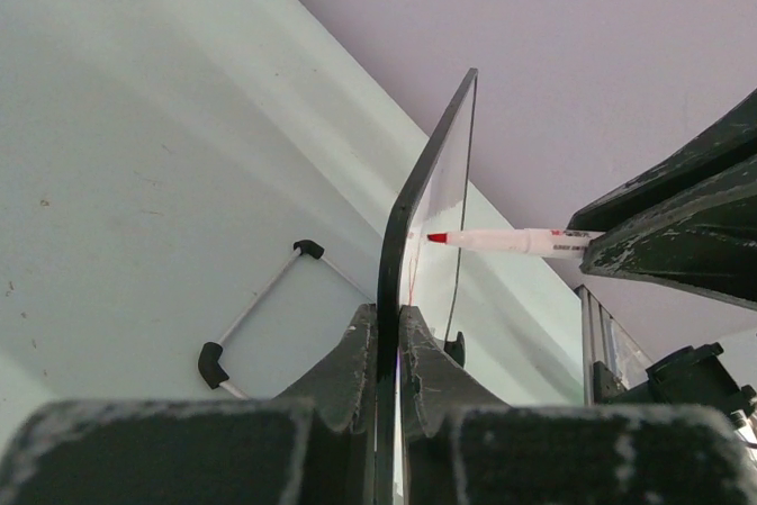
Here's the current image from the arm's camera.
The side-to-side move that centers the gripper on the marker @ <550, 243> is six centimetres right.
The approach depth from the fingertips to the marker @ <550, 243> is about three centimetres.
